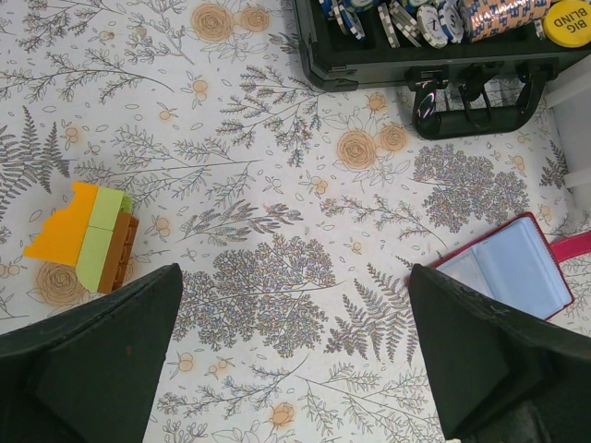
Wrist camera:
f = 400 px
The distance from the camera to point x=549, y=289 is 0.384 meters.
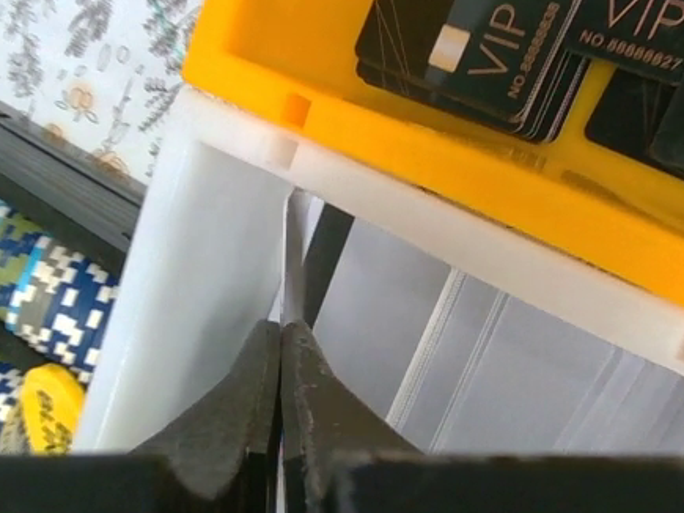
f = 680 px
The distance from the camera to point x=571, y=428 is 0.197 meters.
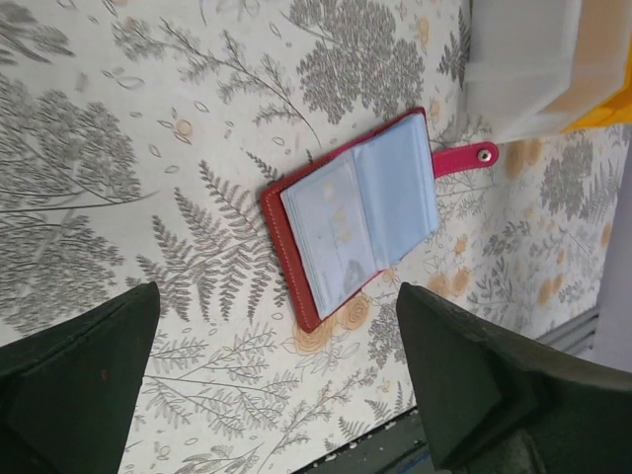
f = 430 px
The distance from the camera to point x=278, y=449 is 0.295 meters.
